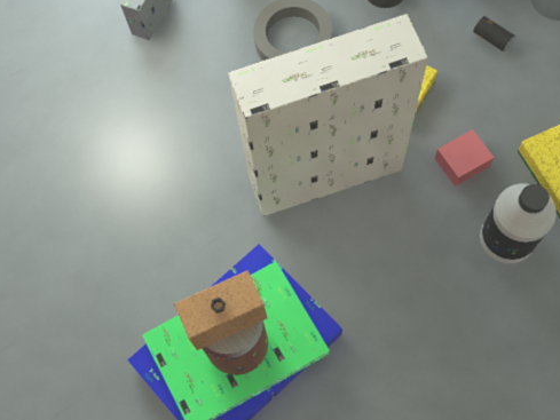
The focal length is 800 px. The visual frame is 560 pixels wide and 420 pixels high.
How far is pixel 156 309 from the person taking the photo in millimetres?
1004

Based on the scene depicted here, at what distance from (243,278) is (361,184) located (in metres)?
0.321

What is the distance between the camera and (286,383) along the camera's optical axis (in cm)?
95.2

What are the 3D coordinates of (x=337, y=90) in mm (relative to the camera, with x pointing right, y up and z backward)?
(57, 119, -800)

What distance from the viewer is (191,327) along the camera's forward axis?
0.768 m

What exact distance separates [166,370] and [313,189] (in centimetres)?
29.0

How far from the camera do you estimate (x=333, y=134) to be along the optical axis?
0.889 metres

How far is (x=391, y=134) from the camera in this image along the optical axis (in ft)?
3.088

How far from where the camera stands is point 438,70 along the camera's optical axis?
111.0cm

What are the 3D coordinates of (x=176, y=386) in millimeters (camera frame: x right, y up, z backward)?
(-119, -204, -916)

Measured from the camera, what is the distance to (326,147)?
913mm

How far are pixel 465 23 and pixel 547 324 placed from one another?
1.419 ft

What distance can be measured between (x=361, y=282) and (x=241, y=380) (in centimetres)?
20.2

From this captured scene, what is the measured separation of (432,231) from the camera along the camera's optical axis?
1026 mm

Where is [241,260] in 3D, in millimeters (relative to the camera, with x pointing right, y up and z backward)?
(-48, -63, -987)

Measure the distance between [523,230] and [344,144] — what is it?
22.2cm

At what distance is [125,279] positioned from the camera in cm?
102.0
